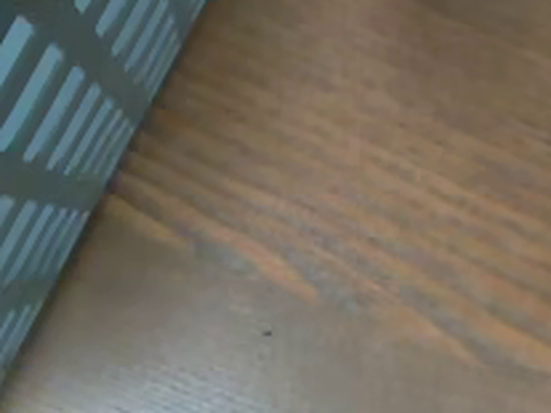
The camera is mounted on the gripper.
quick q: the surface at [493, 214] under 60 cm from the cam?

Yes.

